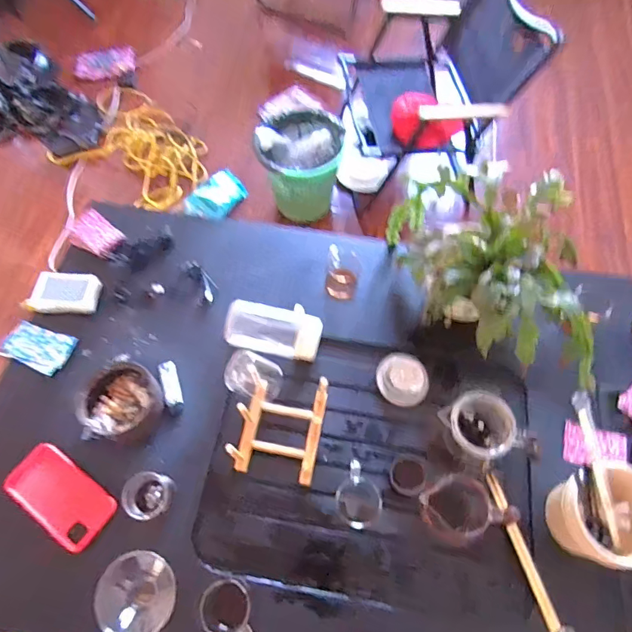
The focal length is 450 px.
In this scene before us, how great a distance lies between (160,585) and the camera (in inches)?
22.29

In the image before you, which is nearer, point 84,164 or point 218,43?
point 84,164

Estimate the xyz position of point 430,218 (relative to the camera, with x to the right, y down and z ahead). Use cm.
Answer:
(20.2, -17.1, 79.9)

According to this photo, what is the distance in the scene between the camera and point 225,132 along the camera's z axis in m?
1.803

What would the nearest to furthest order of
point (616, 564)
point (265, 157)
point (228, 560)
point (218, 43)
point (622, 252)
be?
point (616, 564), point (228, 560), point (265, 157), point (622, 252), point (218, 43)

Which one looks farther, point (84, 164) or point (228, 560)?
point (84, 164)

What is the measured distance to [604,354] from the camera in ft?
2.385

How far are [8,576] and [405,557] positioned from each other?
2.060 feet

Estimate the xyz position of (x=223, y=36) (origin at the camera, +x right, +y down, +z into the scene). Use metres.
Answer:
(-0.416, -1.250, 2.030)

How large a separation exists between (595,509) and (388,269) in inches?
18.27

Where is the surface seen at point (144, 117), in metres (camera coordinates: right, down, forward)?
(-0.658, -0.761, 1.737)

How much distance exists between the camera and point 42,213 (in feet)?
5.160

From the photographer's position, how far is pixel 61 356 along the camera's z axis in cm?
74.7

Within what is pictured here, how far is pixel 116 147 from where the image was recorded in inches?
64.95

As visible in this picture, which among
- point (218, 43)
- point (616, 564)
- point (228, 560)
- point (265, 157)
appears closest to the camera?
point (616, 564)

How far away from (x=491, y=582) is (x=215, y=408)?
1.514 feet

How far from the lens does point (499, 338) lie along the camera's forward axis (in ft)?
2.034

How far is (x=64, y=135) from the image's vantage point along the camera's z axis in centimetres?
178.9

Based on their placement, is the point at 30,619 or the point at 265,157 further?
the point at 265,157

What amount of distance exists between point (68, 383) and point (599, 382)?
0.858 metres

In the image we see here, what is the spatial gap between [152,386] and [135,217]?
13.78 inches

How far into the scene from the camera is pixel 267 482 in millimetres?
679

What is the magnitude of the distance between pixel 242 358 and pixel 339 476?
0.228 metres
